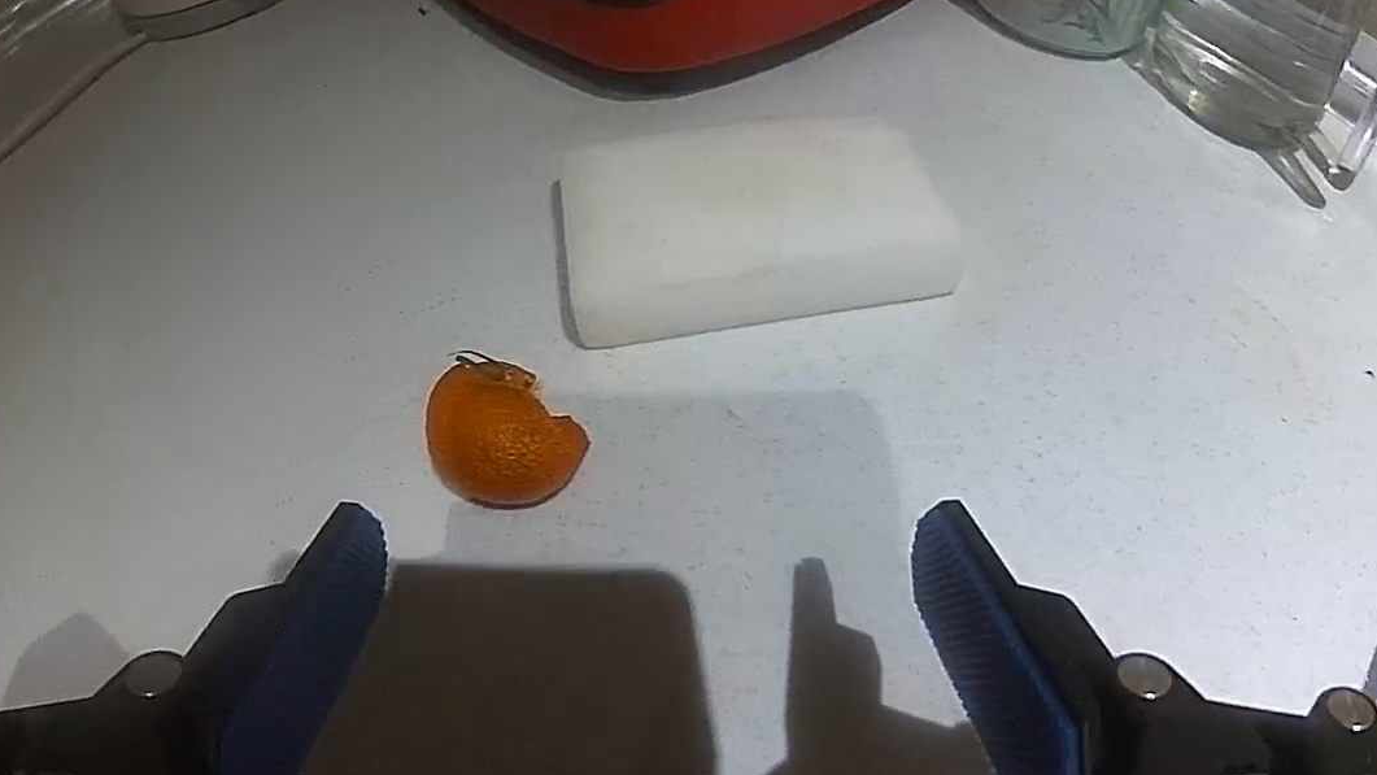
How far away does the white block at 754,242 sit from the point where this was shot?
I'd say 0.197 metres.
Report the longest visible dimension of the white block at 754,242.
Roughly 0.101 metres.
